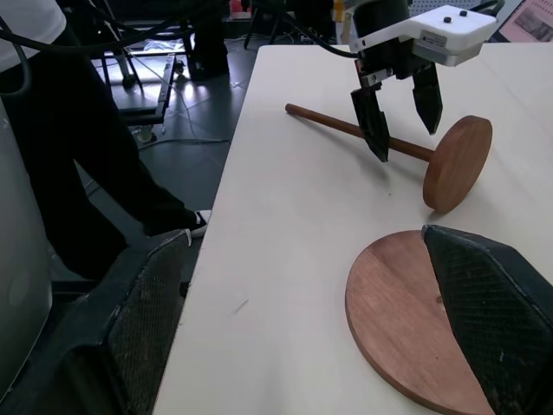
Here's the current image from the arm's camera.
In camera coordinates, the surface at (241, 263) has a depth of 28.2 cm.
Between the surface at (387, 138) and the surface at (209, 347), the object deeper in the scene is the surface at (387, 138).
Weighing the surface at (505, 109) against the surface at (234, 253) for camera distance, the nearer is the surface at (234, 253).
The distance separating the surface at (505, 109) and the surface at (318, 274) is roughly 37.0 cm.
